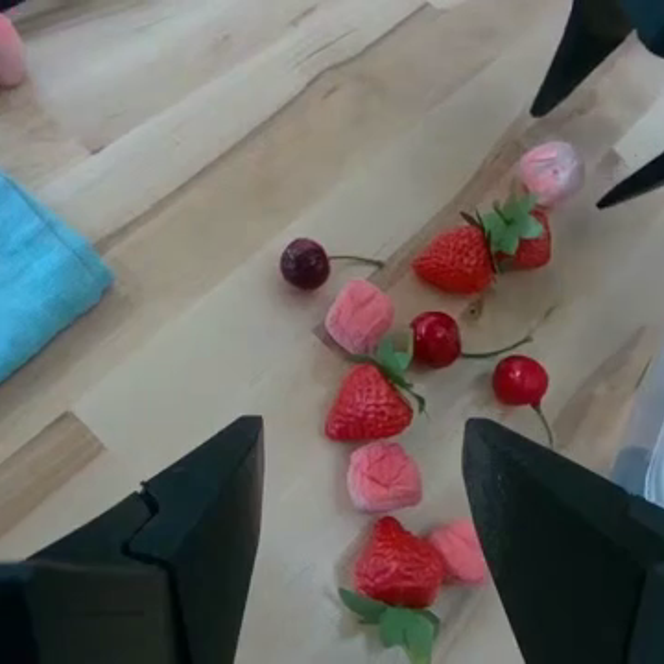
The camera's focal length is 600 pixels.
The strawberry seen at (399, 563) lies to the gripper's right.
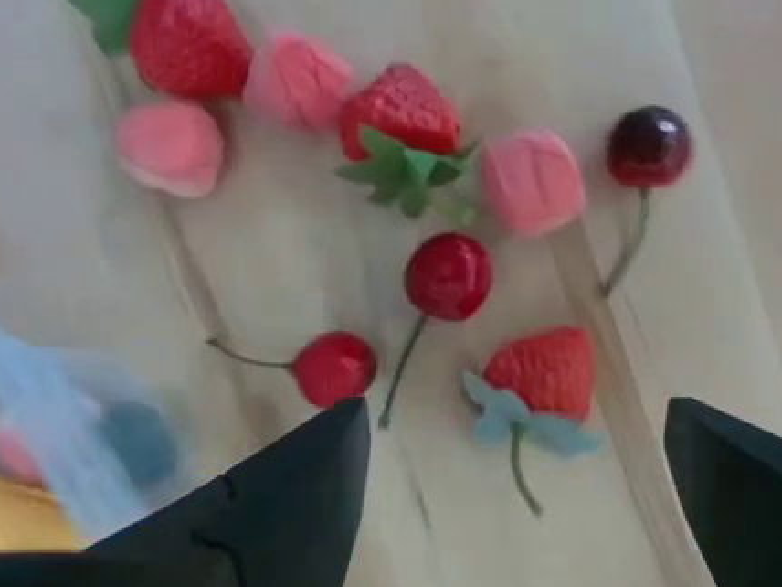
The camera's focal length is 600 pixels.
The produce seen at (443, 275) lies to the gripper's left.
